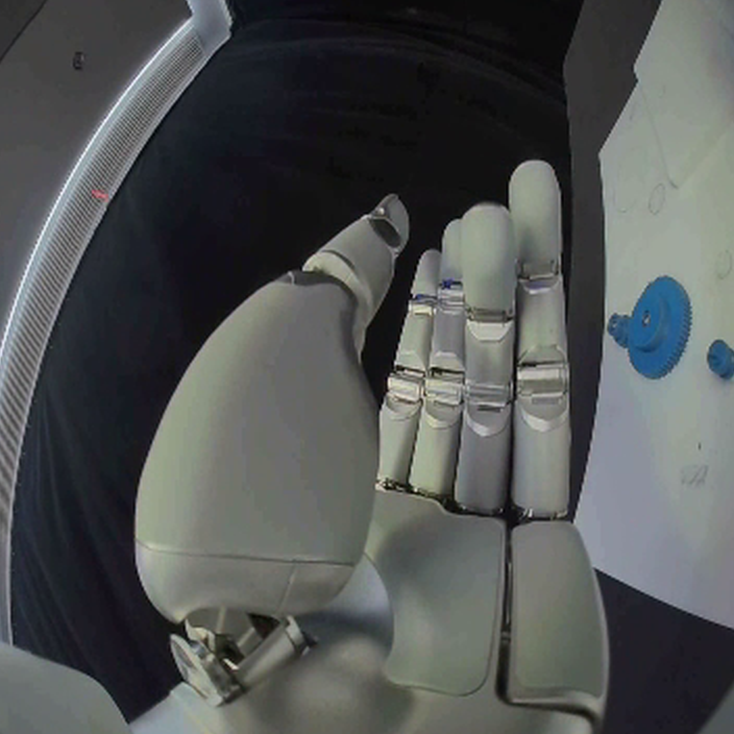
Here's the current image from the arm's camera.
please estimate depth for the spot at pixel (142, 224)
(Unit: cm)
74.3

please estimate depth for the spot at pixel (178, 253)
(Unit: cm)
69.3

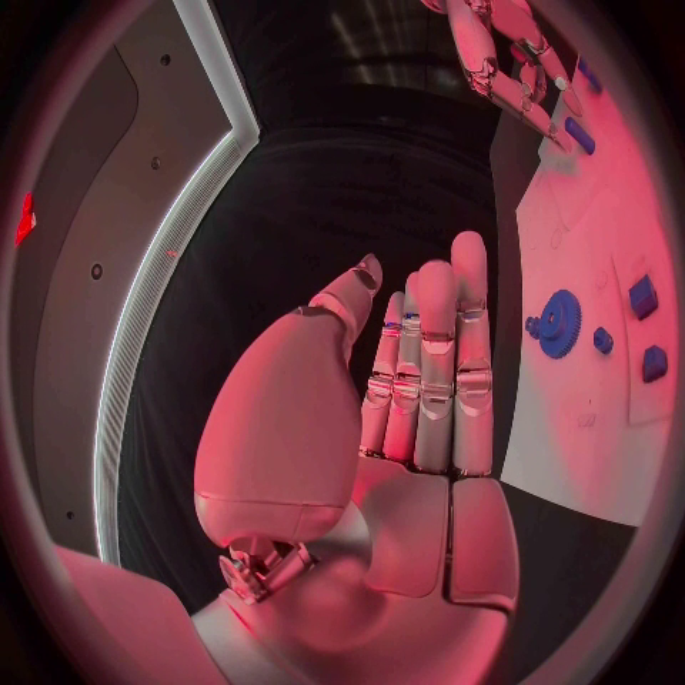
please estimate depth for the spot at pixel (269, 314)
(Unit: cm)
67.1

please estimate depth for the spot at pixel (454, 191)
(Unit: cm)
64.0

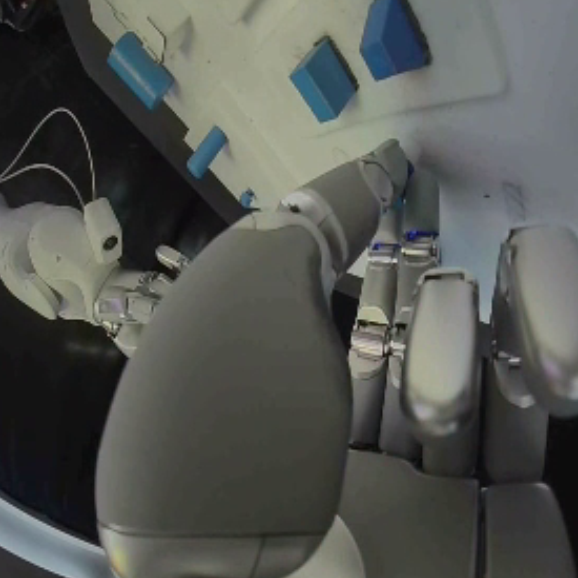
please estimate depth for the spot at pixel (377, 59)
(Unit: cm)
7.0

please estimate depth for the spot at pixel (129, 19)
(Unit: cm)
16.6

